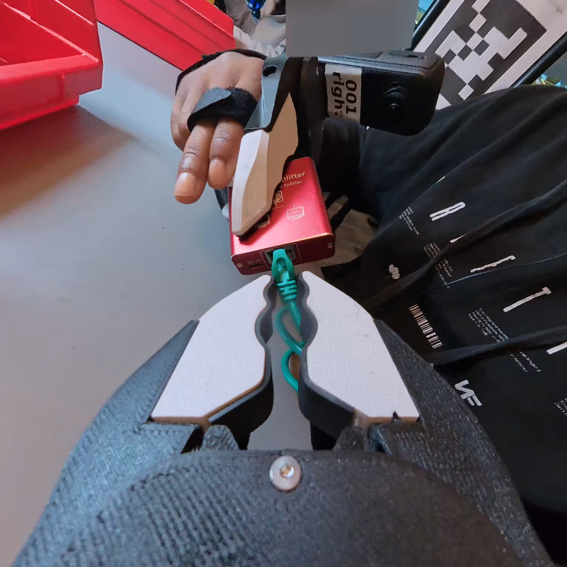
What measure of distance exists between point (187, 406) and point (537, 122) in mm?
398

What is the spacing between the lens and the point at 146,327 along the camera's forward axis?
0.193 m

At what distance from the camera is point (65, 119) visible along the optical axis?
282mm

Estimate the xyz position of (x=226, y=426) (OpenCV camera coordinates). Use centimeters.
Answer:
(-1.4, 3.6, 6.5)

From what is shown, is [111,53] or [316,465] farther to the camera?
[111,53]

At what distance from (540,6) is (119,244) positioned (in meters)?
0.751

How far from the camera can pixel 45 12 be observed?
260mm

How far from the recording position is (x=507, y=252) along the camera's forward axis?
237 millimetres

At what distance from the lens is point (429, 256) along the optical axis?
0.277m

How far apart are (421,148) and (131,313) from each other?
14.77 inches

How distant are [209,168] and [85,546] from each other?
0.157 m

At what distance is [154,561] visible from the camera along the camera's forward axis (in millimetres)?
38

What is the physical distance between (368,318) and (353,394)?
3.4 centimetres

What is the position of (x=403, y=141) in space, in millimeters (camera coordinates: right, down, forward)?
(160, -188, 353)

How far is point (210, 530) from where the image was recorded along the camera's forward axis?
0.136 feet

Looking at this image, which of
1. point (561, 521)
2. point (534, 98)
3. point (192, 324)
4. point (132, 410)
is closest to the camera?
point (132, 410)

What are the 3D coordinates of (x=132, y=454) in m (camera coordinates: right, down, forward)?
(-0.032, 0.037, 0.055)

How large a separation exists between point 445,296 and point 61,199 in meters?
0.355

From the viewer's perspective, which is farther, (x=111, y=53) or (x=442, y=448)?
(x=111, y=53)

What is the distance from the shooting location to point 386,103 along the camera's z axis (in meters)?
0.190

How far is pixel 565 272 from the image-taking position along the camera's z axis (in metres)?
0.205

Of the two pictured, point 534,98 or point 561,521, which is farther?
point 534,98

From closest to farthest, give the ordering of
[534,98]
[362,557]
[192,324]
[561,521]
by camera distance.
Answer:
[362,557] → [192,324] → [561,521] → [534,98]
